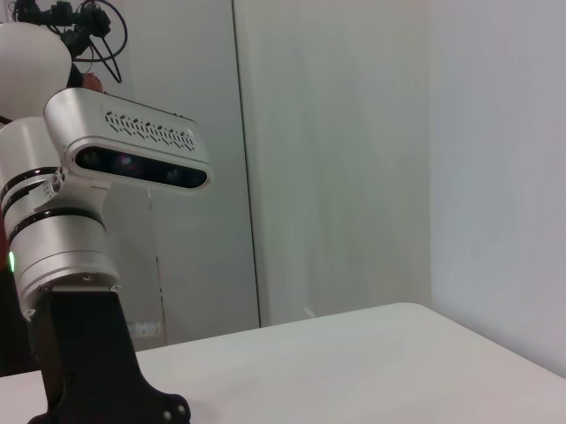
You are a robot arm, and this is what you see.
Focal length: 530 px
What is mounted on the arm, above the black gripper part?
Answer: A silver camera-like bar
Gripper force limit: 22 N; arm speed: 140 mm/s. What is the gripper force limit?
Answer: The gripper force limit is 22 N.
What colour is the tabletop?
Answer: The tabletop is white.
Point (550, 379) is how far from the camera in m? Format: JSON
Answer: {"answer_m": 0.53}
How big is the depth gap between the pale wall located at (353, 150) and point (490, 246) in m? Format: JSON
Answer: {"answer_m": 0.66}
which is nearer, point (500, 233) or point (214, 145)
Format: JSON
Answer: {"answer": "point (500, 233)"}
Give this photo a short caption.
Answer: Robot arm beside an empty table
